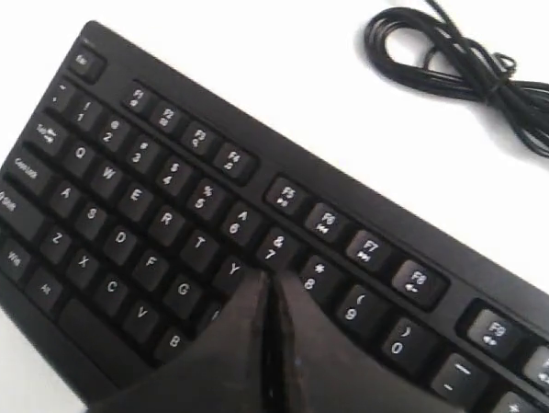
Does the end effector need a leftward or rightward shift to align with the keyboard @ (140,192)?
left
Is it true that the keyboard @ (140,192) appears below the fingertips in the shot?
no
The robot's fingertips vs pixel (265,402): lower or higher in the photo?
higher
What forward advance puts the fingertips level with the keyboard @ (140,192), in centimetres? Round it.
9 centimetres
